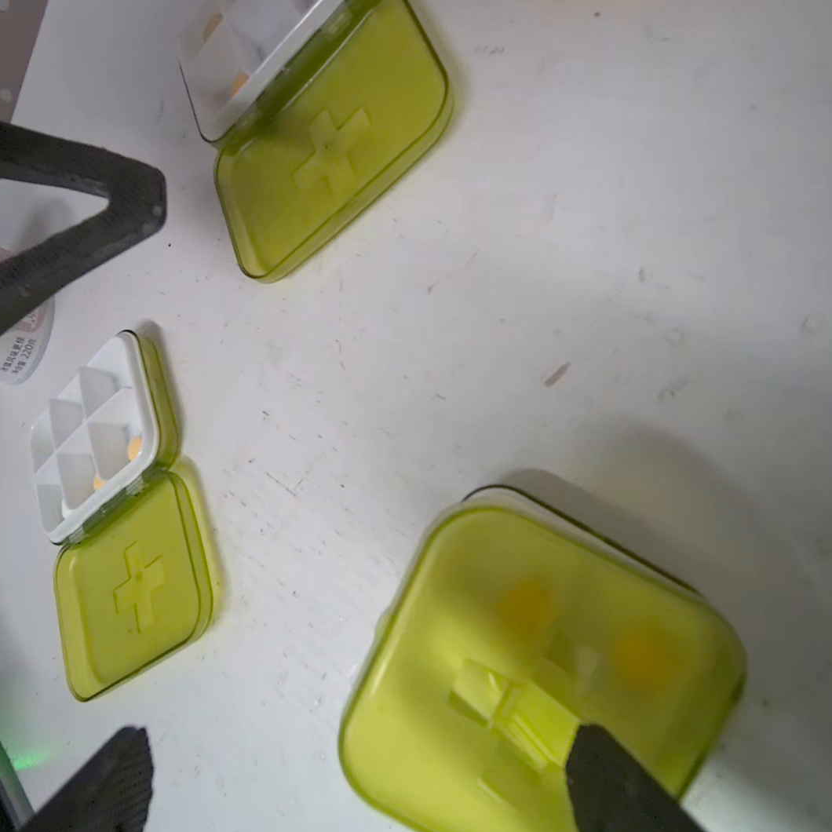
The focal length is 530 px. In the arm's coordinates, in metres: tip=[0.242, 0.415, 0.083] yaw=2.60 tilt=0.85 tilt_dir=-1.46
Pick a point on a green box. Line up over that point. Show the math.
Green box: pixel (539, 690)
Going straight down, the gripper lands at: (498, 682)
Offset right in the image ≈ 0.017 m
Offset up in the image ≈ 0.004 m
Image right, in the arm's axes = (cos(yaw), sin(yaw)) = (cos(2.60), sin(2.60)) = (-0.857, 0.516)
Image up, in the arm's axes = (-sin(yaw), cos(yaw)) = (-0.516, -0.857)
Move = offset right × image right + offset up × image up = 0.017 × (-0.857, 0.516) + 0.004 × (-0.516, -0.857) = (-0.017, 0.005) m
New position = tip + move = (0.242, 0.415) + (-0.017, 0.005) = (0.225, 0.420) m
Length of the move = √((-0.017)² + 0.005²) = 0.018 m
Lined up before moving (within 0.02 m)? 0.018 < 0.02, so yes
